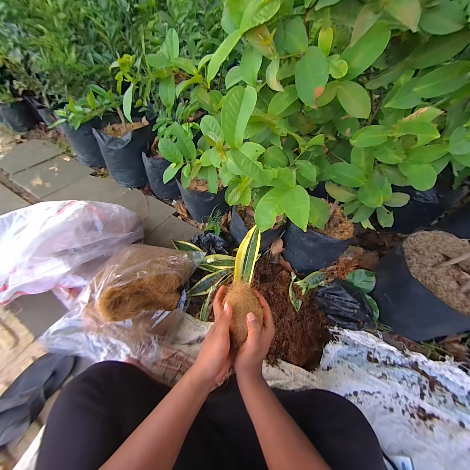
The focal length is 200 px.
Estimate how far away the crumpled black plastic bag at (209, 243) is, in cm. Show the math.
Edges: (190, 242), (226, 242)
Physical span ≈ 14.3 cm
Span in the image = 226 − 190 = 36 px
Depth = focal length × physical span ÷ span in the image = 200 × 14.3 ÷ 36 = 79.4 cm
